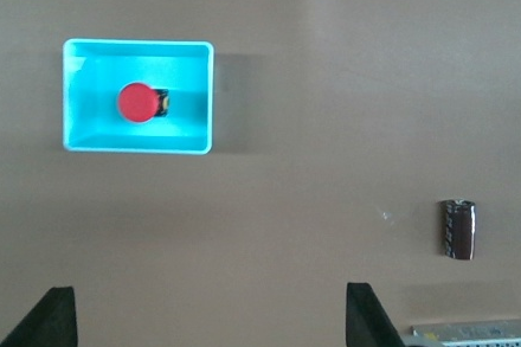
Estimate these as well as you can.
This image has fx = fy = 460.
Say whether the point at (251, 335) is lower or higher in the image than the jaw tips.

The point at (251, 335) is lower in the image.

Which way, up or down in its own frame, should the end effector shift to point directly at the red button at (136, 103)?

You'd move up.

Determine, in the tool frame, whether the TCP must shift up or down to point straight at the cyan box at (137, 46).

You'd move up.

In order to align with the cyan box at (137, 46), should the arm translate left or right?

Left.

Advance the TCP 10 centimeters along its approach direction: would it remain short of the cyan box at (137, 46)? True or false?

True

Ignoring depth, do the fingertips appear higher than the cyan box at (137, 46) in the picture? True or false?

False.

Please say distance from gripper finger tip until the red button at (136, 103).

29 centimeters, roughly.

